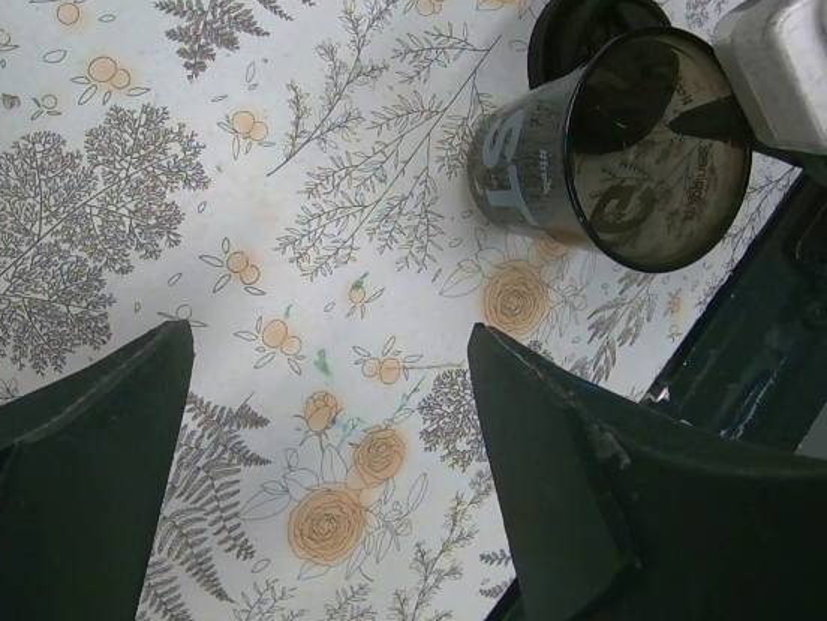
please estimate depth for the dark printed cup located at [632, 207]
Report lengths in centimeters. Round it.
Around 23 centimetres.
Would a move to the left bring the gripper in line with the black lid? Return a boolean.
False
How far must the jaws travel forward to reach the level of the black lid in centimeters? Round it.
Around 20 centimetres.
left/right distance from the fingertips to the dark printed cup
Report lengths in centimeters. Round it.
12 centimetres to the right.
